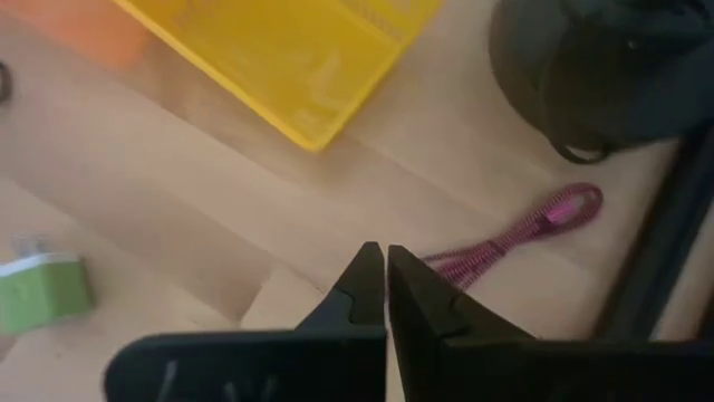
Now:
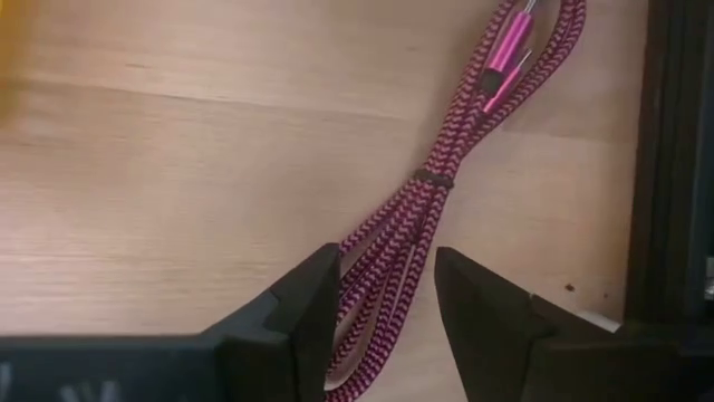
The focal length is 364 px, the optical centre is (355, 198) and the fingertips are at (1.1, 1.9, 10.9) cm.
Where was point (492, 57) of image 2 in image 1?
[548, 213]
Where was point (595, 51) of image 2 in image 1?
[599, 230]
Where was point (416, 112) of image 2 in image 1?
[500, 219]
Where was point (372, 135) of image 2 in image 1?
[474, 219]
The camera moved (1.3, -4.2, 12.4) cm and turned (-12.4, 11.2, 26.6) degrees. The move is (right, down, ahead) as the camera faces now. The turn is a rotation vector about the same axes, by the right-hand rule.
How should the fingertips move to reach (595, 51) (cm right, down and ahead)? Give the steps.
In image 1: (599, 230)
Lens distortion: small
Corrected for the turn = (599, 230) rotated by (12.4, -11.2, -26.6) degrees = (487, 64)
Parallax in x = 487 - 595 = -108 px
Pixels from centre = 487 - 355 = 132 px
Depth = (focal length * move right - pixels from centre * move ahead) / parallax = (364 * 1.3 - 132 * 12.4) / (-108) = (473.2 - 1636.8) / (-108) = -1163.6 / (-108) = 10.8 cm
Right of the camera = (x - centre x) * depth / focal length = (595 - 355) * 10.8 / 364 = 7.1 cm
Down from the camera = (y - centre y) * depth / focal length = (51 - 198) * 10.8 / 364 = -4.4 cm
From the fingertips = (right, down, depth) - fingertips = (7.1, -4.4, 10.8) - (1.1, 1.9, 10.9) = (6.0, -6.3, -0.1) cm
If I closed now, would that point be between the fingertips? no
